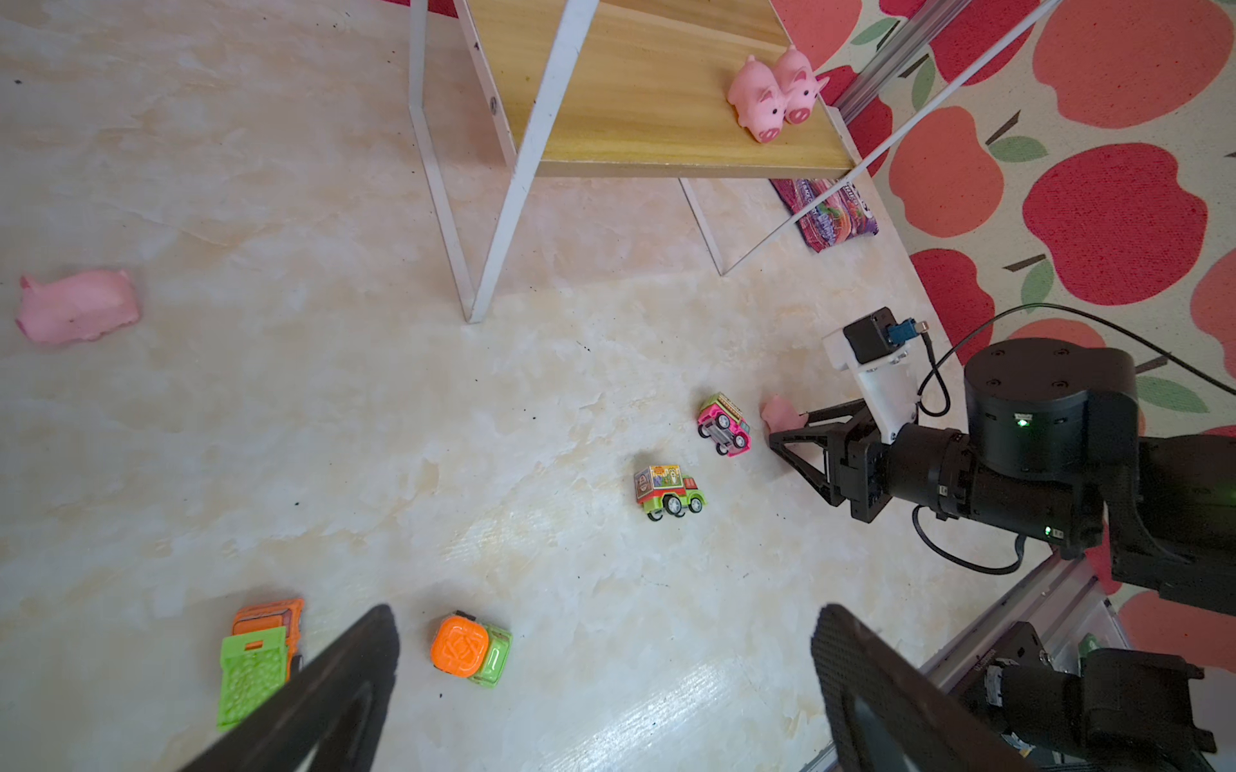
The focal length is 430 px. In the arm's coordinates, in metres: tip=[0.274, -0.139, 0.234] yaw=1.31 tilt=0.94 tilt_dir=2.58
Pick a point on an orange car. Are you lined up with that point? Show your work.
Orange car: at (468, 648)
Going straight down, the gripper lands at: (474, 597)
Gap right in the picture ≈ -0.005 m
Gap up in the picture ≈ -0.023 m
Picture right, in the arm's axes = (cos(yaw), sin(yaw)) = (cos(1.31), sin(1.31)) = (0.258, 0.966)
Picture up, in the arm's axes = (-sin(yaw), cos(yaw)) = (-0.966, 0.258)
Move = gap right · picture right + gap up · picture up = -0.005 · (0.258, 0.966) + (-0.023) · (-0.966, 0.258) = (0.021, -0.011) m
Target = tip + move = (0.274, -0.139) + (0.021, -0.011) = (0.295, -0.150) m
Distance to move = √(0.021² + (-0.011)²) = 0.024 m
Lined up (within 0.02 m)? 0.024 ≥ 0.02, so no
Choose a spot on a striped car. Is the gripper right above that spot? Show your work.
Striped car: at (664, 490)
Going straight down, the gripper lands at: (474, 597)
Gap right in the picture ≈ 0.132 m
Gap up in the picture ≈ 0.069 m
Picture right, in the arm's axes = (cos(yaw), sin(yaw)) = (cos(1.31), sin(1.31)) = (0.258, 0.966)
Picture up, in the arm's axes = (-sin(yaw), cos(yaw)) = (-0.966, 0.258)
Move = gap right · picture right + gap up · picture up = 0.132 · (0.258, 0.966) + 0.069 · (-0.966, 0.258) = (-0.033, 0.145) m
Target = tip + move = (0.274, -0.139) + (-0.033, 0.145) = (0.241, 0.006) m
Distance to move = √((-0.033)² + 0.145²) = 0.149 m
Lined up (within 0.02 m)? 0.149 ≥ 0.02, so no
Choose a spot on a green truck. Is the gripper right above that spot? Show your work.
Green truck: at (259, 651)
Going straight down, the gripper lands at: (474, 597)
Gap right in the picture ≈ -0.104 m
Gap up in the picture ≈ -0.020 m
Picture right, in the arm's axes = (cos(yaw), sin(yaw)) = (cos(1.31), sin(1.31)) = (0.258, 0.966)
Picture up, in the arm's axes = (-sin(yaw), cos(yaw)) = (-0.966, 0.258)
Move = gap right · picture right + gap up · picture up = -0.104 · (0.258, 0.966) + (-0.020) · (-0.966, 0.258) = (-0.008, -0.106) m
Target = tip + move = (0.274, -0.139) + (-0.008, -0.106) = (0.266, -0.245) m
Distance to move = √((-0.008)² + (-0.106)²) = 0.106 m
Lined up (within 0.02 m)? 0.106 ≥ 0.02, so no
